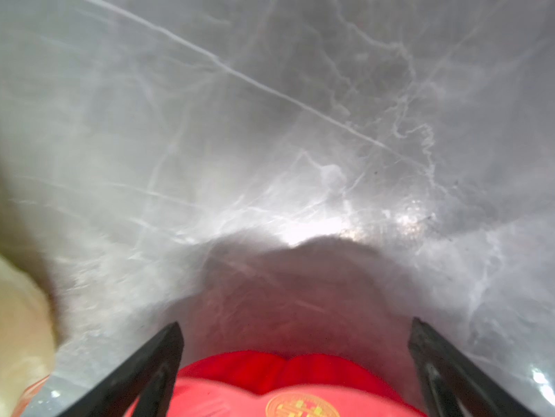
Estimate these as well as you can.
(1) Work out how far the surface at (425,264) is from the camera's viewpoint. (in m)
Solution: Approx. 0.114 metres.
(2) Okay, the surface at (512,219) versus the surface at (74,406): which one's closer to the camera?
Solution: The surface at (74,406).
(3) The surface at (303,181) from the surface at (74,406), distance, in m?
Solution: Approx. 0.098 metres.
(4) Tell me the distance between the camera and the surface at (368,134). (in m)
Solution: Approx. 0.096 metres.
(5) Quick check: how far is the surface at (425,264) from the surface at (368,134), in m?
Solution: Approx. 0.069 metres.
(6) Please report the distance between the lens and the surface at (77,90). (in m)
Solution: Approx. 0.118 metres.
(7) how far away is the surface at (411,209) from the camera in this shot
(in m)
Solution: Approx. 0.105 metres.
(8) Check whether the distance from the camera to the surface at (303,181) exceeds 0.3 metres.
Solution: Nope.
